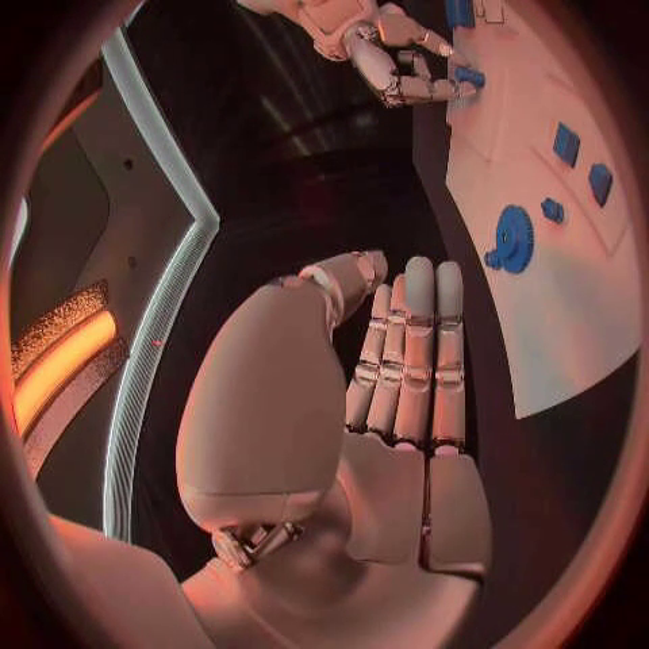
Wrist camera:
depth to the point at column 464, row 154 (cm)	20.6
